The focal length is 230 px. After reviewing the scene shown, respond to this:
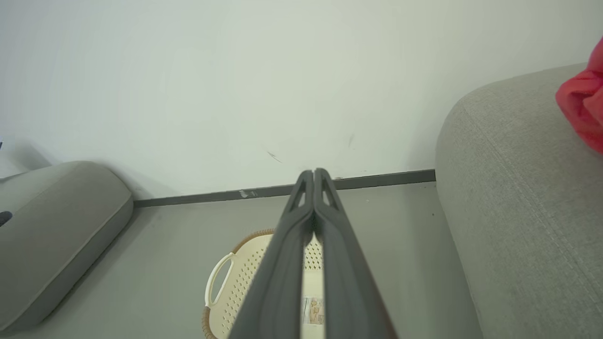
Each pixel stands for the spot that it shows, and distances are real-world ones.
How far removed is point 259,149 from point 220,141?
0.443 ft

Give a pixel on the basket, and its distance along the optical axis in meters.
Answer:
[235, 282], 0.509 meters

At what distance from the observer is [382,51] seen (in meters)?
0.488

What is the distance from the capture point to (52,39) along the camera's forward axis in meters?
0.648

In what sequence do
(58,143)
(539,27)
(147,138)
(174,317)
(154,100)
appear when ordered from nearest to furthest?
(539,27), (174,317), (154,100), (147,138), (58,143)

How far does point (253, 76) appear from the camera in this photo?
1.944 ft

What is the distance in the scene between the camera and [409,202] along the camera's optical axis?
25.54 inches

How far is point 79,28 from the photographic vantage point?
0.609 metres

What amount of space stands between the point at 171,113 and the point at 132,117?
171mm

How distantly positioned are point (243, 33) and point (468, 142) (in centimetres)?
50.0

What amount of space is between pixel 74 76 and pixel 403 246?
3.602 ft

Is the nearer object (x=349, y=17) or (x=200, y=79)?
(x=349, y=17)

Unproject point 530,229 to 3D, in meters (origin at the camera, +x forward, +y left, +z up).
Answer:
(0.210, -0.213, -0.056)

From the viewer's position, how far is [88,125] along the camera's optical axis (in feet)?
2.811

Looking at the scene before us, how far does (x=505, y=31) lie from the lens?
41.4cm

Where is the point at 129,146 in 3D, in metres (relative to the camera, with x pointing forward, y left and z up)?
(0.883, 0.655, 0.088)

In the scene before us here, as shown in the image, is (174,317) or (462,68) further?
(174,317)

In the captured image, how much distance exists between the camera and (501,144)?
0.901 ft
